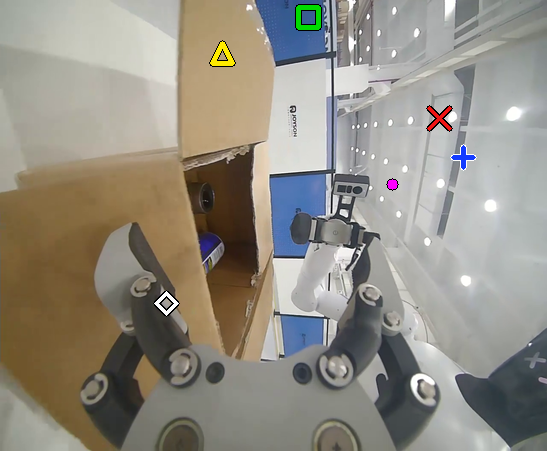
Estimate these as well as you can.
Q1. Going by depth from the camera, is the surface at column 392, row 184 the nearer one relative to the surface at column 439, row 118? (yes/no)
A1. No.

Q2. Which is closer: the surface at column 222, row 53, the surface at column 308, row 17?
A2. The surface at column 222, row 53.

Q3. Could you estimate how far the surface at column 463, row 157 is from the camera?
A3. 3.94 meters.

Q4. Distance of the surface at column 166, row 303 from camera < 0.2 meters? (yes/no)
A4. Yes.

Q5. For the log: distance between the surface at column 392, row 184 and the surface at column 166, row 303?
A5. 7.44 meters.

